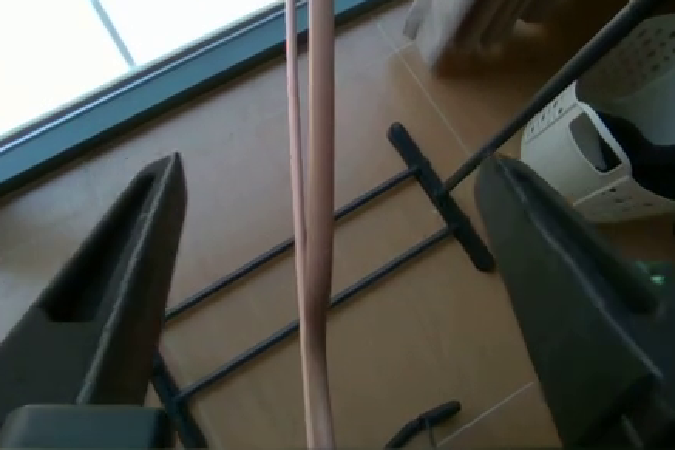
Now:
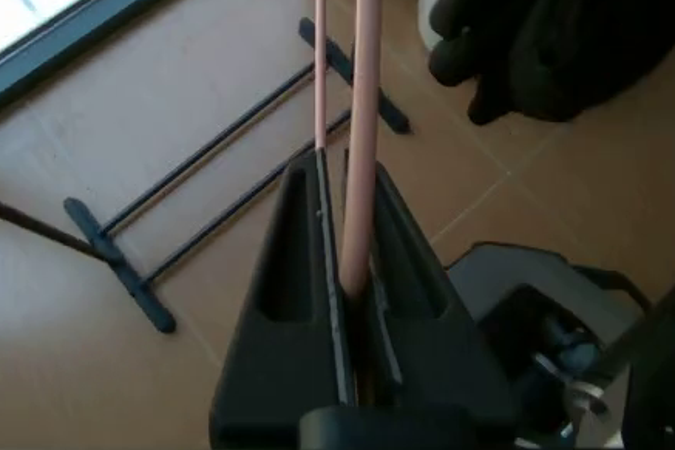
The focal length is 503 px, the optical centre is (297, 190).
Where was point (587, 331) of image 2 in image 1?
out of view
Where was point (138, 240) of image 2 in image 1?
[181, 346]
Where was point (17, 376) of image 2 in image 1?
out of view
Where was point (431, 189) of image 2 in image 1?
[509, 344]
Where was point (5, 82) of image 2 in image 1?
[68, 141]
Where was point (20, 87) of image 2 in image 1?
[82, 147]
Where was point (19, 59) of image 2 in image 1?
[86, 117]
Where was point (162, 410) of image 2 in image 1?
out of view
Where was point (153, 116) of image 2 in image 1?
[217, 204]
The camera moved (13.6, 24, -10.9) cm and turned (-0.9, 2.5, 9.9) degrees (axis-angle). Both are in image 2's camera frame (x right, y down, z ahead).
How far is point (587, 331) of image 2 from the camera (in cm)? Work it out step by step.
Same point in image 1: out of view, so can't triangulate
Depth ≈ 93.1 cm
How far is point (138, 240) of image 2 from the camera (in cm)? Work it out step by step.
Same point in image 1: (181, 346)
Lens distortion: small
Without the rotation = (181, 346) rotated by (0.9, -2.5, -9.9) degrees = (187, 358)
Parallax in y = 358 − 240 = 118 px
Pixels from centre = 358 − 190 = 168 px
Depth = (focal length × move down − pixels from centre × move ahead) ÷ parallax = (503 × 24 − 168 × (-10.9)) ÷ 118 = (12072 − (-1831.2)) ÷ 118 = 13903.2 ÷ 118 = 117.8 cm
